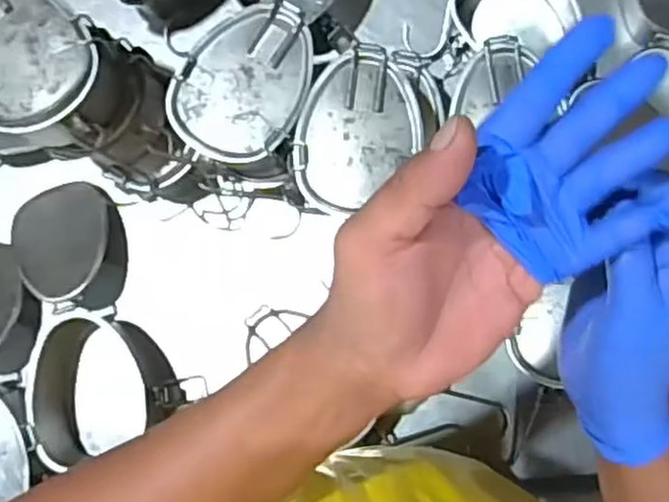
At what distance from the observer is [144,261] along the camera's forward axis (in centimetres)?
82.3

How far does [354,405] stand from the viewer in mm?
320

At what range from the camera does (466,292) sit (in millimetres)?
315

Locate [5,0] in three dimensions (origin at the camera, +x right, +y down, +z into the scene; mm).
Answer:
(-282, -220, 654)

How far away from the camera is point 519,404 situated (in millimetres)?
724

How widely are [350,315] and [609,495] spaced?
22.6 centimetres

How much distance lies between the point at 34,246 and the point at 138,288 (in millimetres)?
118

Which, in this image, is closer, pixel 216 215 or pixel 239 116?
pixel 239 116

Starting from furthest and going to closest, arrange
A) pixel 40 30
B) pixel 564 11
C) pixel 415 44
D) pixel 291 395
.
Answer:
pixel 415 44 > pixel 564 11 > pixel 40 30 > pixel 291 395

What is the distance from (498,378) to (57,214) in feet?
1.718

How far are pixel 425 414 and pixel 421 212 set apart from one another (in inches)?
20.68

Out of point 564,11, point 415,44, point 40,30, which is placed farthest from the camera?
point 415,44

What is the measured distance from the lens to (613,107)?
0.978ft

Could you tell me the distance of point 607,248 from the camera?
318 millimetres

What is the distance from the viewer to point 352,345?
0.994 feet

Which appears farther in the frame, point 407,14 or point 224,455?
point 407,14

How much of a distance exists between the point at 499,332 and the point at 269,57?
44.6 centimetres

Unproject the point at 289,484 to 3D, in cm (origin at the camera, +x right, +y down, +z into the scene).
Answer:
(-2.0, 11.5, 34.0)

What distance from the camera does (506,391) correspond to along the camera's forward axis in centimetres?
73.3

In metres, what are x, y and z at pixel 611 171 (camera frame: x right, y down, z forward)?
(0.134, -0.039, 0.314)

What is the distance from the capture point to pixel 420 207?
0.264m

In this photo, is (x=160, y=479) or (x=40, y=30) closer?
(x=160, y=479)

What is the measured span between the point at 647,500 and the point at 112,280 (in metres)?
0.631
